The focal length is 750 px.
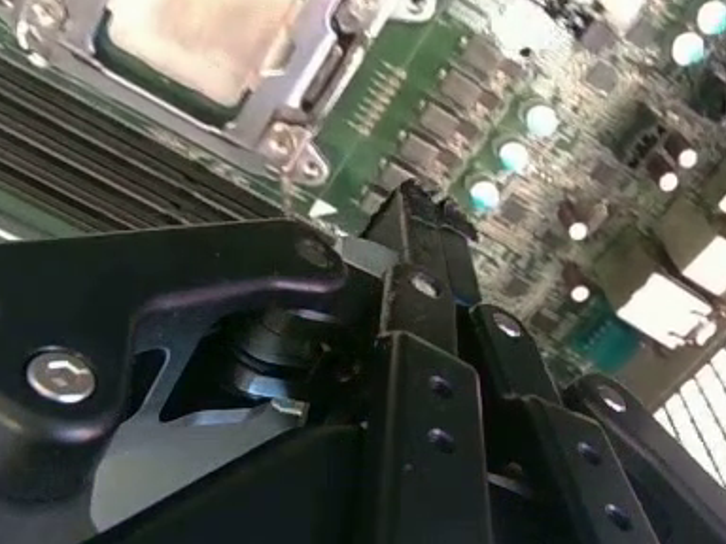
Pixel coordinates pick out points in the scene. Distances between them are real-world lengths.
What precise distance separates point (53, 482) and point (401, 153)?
158mm

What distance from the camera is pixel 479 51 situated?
0.639 ft

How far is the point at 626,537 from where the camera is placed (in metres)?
0.080

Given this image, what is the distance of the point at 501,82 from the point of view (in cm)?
20.5

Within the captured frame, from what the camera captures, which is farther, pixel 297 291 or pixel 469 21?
pixel 469 21

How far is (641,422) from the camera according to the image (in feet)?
0.373

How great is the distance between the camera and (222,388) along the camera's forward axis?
0.351ft

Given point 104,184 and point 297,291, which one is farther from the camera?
point 104,184

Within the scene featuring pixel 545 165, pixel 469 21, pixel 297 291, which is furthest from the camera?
pixel 545 165

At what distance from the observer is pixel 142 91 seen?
20.4cm

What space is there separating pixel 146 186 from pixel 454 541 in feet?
0.580

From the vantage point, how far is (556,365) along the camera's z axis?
0.255m

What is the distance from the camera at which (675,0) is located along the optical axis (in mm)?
193

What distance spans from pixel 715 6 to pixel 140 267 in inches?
6.46

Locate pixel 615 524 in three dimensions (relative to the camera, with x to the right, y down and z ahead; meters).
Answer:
(0.027, 0.027, 0.081)

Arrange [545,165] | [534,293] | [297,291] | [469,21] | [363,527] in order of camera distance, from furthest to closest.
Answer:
[534,293] → [545,165] → [469,21] → [297,291] → [363,527]

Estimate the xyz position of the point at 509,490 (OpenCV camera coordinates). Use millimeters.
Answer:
(18, 26, 91)

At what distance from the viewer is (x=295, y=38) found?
195 millimetres

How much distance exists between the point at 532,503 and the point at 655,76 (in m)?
0.152

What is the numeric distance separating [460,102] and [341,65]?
0.110 ft

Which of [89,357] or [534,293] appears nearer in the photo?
[89,357]

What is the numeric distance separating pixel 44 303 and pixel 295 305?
0.119 feet

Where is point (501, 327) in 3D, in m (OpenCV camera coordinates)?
(0.023, 0.009, 0.123)
